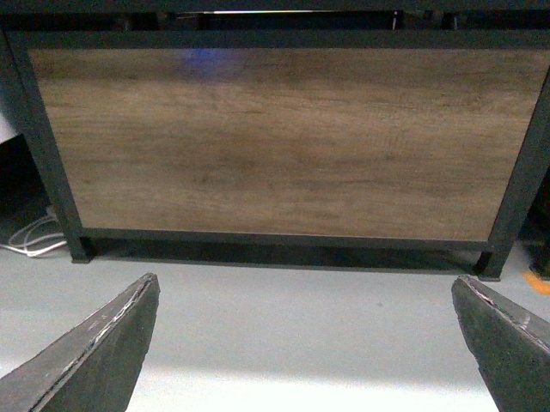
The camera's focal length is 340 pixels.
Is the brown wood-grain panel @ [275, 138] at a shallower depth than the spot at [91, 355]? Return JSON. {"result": false}
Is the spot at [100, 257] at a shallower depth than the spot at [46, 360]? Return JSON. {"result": false}
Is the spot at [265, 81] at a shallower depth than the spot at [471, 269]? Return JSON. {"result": true}
